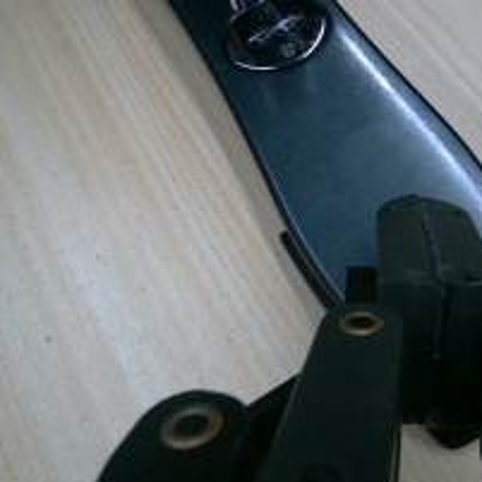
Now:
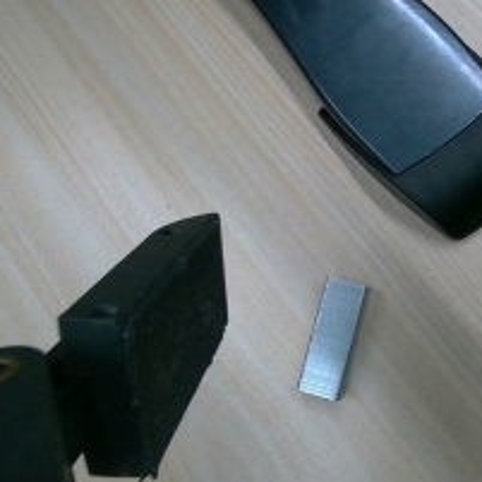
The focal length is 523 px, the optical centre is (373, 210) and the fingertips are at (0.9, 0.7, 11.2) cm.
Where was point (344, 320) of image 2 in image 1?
out of view
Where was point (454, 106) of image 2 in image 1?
[467, 257]
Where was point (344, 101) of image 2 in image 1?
[315, 232]
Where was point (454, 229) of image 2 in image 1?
[445, 438]
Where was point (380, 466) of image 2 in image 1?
out of view
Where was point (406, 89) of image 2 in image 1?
[402, 225]
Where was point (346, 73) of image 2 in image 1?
[324, 192]
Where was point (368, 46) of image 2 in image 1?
[358, 160]
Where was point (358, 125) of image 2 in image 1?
[330, 268]
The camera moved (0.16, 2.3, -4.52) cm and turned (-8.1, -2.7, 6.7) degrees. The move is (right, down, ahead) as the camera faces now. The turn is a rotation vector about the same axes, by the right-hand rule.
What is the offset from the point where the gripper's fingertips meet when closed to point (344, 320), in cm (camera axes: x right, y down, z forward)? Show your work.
In image 1: out of view, so can't triangulate
Depth ≈ 15.2 cm
Right of the camera = (x - centre x) · depth / focal length = (344 - 373) · 15.2 / 523 = -0.8 cm
Down from the camera = (y - centre y) · depth / focal length = (320 - 210) · 15.2 / 523 = 3.2 cm
Offset = (right, down, depth) - fingertips = (-0.8, 3.2, 15.2) - (0.9, 0.7, 11.2) = (-1.7, 2.5, 4.0) cm
Between the fingers? no
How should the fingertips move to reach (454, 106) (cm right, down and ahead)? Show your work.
In image 1: (467, 257)
Lens distortion: small
With the camera's turn undone = (467, 257) rotated by (8.1, 2.7, -6.7) degrees = (493, 170)
Parallax in y = 170 - 106 = 64 px
Pixels from centre = 170 - 210 = -40 px
Depth = (focal length · move down - pixels from centre · move ahead) / parallax = (523 · 2.3 - (-40) · (-4.52)) / 64 = (1202.9 - 180.8) / 64 = 1022.1 / 64 = 16.0 cm
Right of the camera = (x - centre x) · depth / focal length = (454 - 373) · 16.0 / 523 = 2.5 cm
Down from the camera = (y - centre y) · depth / focal length = (106 - 210) · 16.0 / 523 = -3.2 cm
Offset = (right, down, depth) - fingertips = (2.5, -3.2, 16.0) - (0.9, 0.7, 11.2) = (1.6, -3.9, 4.8) cm
Between the fingers? no
